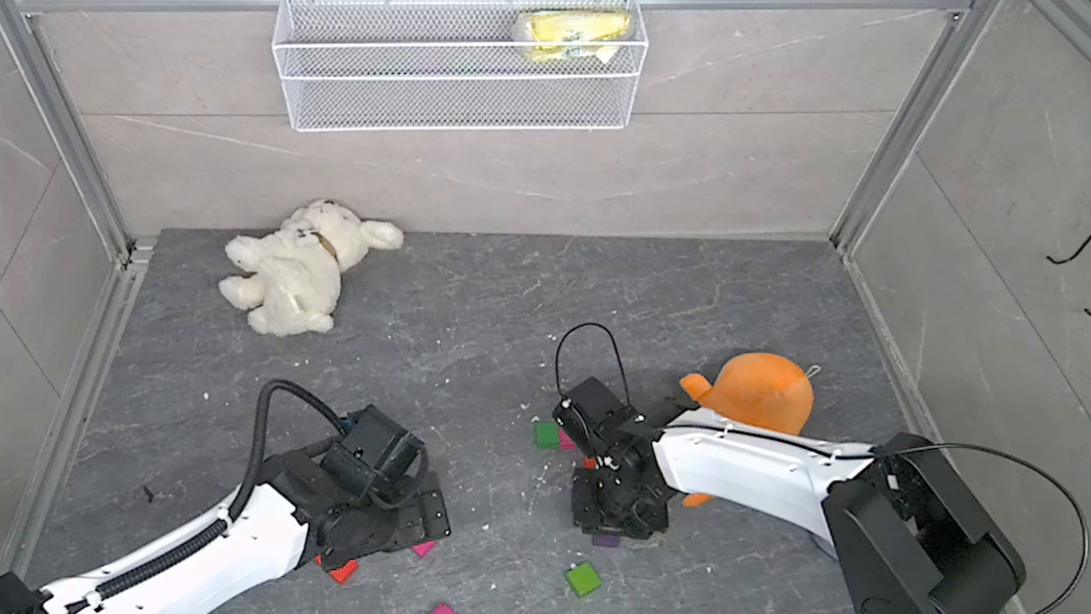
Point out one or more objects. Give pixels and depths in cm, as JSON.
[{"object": "green cube block", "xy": [585, 580], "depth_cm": 87.7}, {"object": "yellow sponge in basket", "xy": [548, 36], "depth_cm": 87.0}, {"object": "white plush dog", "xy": [290, 289], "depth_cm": 104.4}, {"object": "white wire mesh basket", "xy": [510, 60], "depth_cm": 91.5}]
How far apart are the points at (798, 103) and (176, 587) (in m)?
1.011
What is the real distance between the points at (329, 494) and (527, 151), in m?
0.693
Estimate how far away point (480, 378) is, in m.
1.068
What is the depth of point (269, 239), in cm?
108.3
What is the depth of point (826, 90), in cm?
105.8
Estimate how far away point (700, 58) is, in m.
1.023
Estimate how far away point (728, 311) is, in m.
1.149
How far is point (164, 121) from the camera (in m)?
1.103
